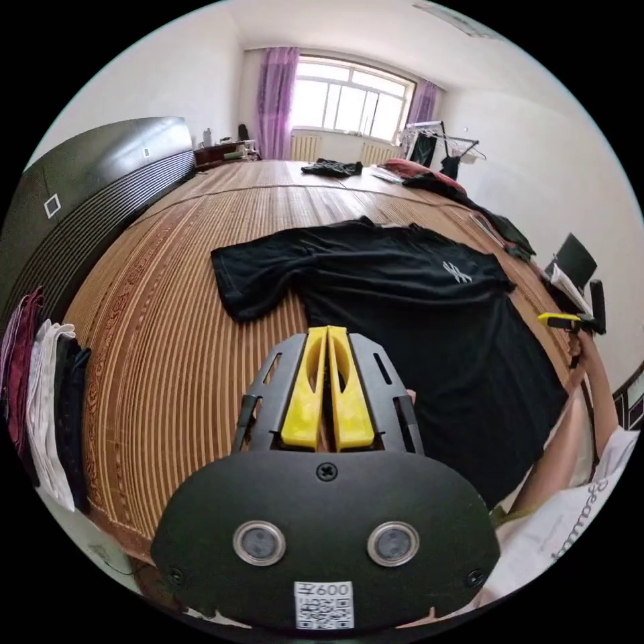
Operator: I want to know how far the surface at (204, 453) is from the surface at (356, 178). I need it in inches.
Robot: Close to 58.8 inches.
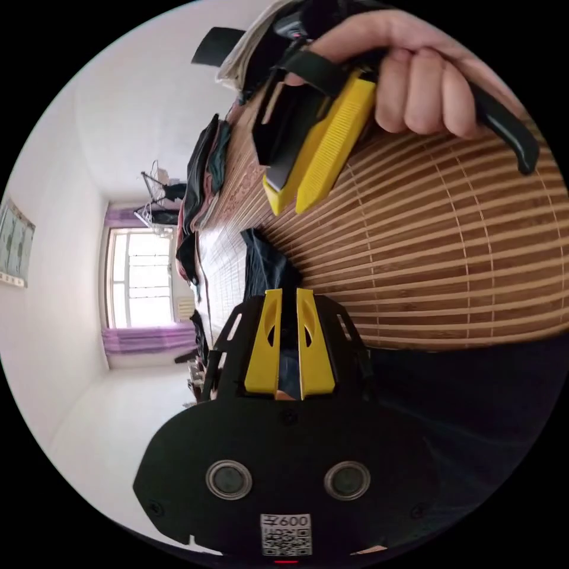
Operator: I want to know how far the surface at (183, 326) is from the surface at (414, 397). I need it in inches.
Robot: Close to 186.0 inches.
